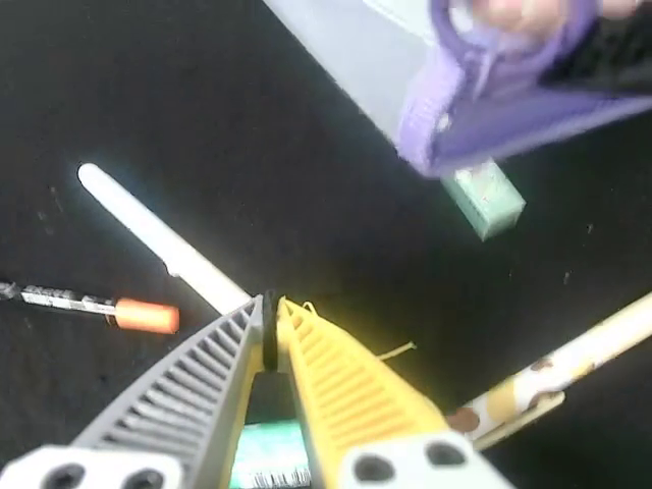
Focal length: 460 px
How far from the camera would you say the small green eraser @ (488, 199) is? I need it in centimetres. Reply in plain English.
The small green eraser @ (488, 199) appears at a camera distance of 20.0 cm.
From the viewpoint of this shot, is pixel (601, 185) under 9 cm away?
no
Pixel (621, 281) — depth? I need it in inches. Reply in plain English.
The distance from the camera to pixel (621, 281) is 7.3 in.
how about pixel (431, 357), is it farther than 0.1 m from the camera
yes
